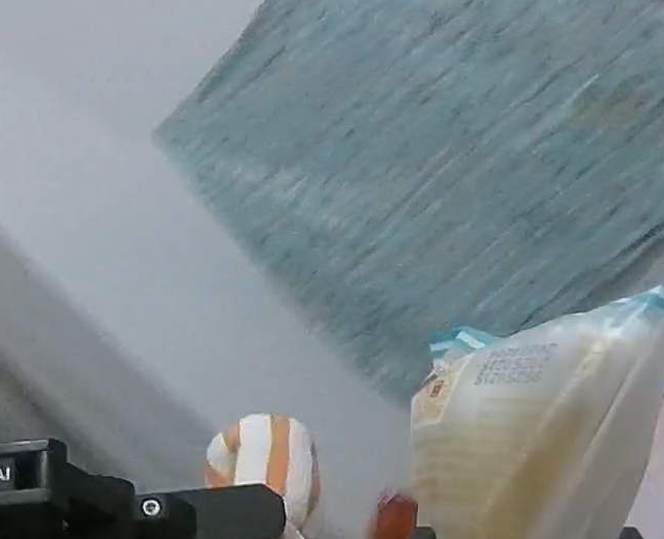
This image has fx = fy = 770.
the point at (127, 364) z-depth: 1.72 metres
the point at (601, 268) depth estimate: 1.79 metres
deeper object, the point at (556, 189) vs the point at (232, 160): The point at (232, 160)
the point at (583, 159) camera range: 1.73 metres
